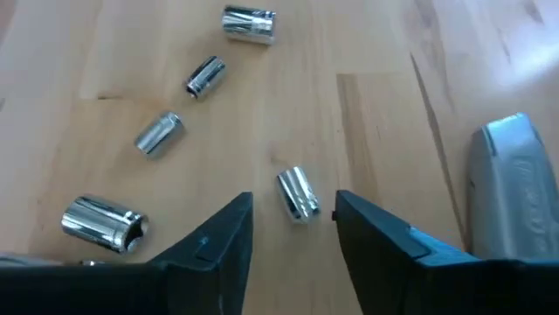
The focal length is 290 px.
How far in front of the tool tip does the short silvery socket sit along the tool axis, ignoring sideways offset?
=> Roughly 0.011 meters
